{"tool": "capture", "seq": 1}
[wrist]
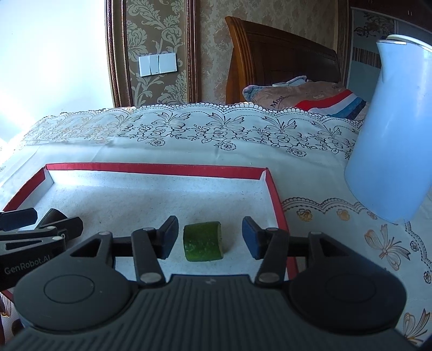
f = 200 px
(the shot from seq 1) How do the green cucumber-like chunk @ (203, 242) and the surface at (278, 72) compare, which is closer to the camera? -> The green cucumber-like chunk @ (203, 242).
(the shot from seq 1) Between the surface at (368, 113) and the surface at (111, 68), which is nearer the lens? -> The surface at (368, 113).
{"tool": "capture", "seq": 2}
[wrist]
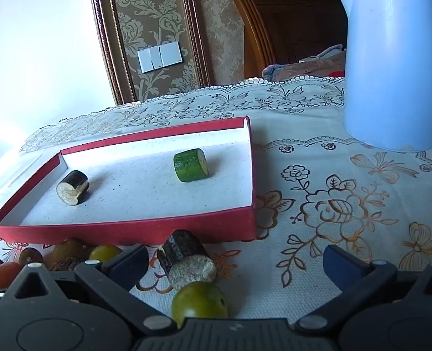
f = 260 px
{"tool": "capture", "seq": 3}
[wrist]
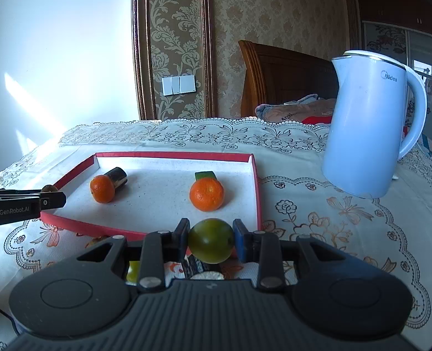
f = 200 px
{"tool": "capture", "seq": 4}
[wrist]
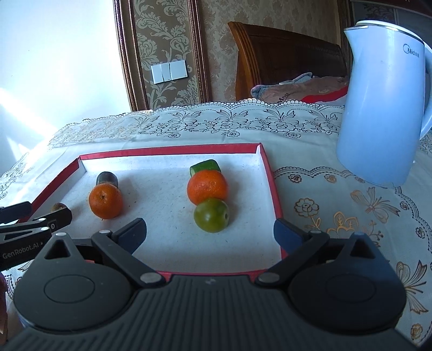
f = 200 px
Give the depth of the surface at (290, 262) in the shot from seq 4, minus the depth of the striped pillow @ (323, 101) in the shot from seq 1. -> -96.4 cm.
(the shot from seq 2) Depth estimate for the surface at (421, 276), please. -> About 6.1 cm.
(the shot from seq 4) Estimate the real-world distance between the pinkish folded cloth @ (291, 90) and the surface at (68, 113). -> About 113.1 cm.
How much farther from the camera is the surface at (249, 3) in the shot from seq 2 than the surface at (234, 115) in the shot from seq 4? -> 56.5 cm.
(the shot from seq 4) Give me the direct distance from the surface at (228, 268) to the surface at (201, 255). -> About 2.9 cm.
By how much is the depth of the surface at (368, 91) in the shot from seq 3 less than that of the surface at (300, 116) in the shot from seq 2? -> 17.8 cm.
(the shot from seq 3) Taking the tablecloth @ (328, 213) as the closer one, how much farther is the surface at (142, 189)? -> About 6.1 cm.
